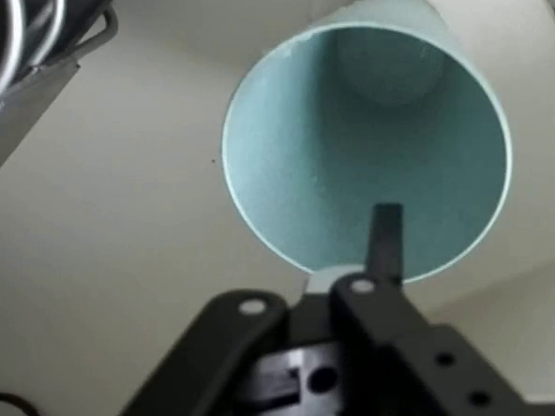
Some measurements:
How far does the spot at pixel (31,137) lie from the point of view of this shot, in mm? 382 mm
Looking at this photo, what's the depth of the spot at pixel (516,31), in mm? 302 mm
How far away does the spot at pixel (449,298) sit from the point where this was shot, in mm? 371 mm
Give me the depth of the spot at pixel (325,323). Measure in mm. 122 mm
Which of the spot at pixel (112,185) and the spot at pixel (319,305) is at the greater distance from the camera? The spot at pixel (112,185)
Determine the distance from the spot at pixel (31,137) to the spot at pixel (319,305). Measure in mm. 292 mm
